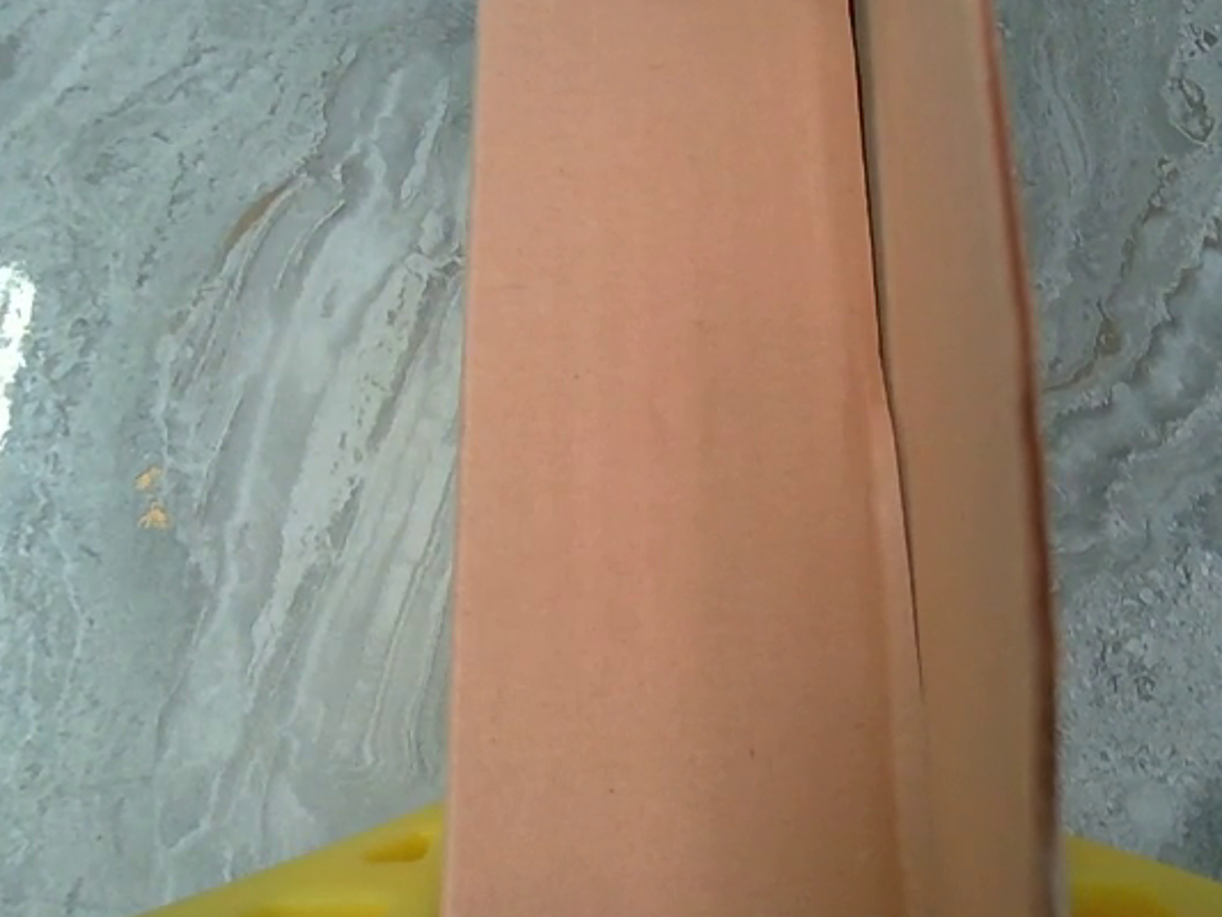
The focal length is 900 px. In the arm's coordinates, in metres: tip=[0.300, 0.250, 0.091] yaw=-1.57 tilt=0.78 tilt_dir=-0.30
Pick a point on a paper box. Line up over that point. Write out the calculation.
Paper box: at (705, 526)
Going straight down, the gripper lands at: (694, 842)
Error right in the picture ≈ -0.007 m
Error up in the picture ≈ 0.026 m
Picture right, in the arm's axes = (cos(yaw), sin(yaw)) = (cos(-1.57), sin(-1.57)) = (0.001, -1.000)
Picture up, in the arm's axes = (-sin(yaw), cos(yaw)) = (1.000, 0.001)
Move = error right * picture right + error up * picture up = -0.007 * (0.001, -1.000) + 0.026 * (1.000, 0.001) = (0.026, 0.007) m
Goal = tip + move = (0.300, 0.250) + (0.026, 0.007) = (0.326, 0.257) m
Length of the move = sqrt(0.026^2 + 0.007^2) = 0.027 m
Lined up before moving (within 0.02 m)? 0.027 >= 0.02, so no
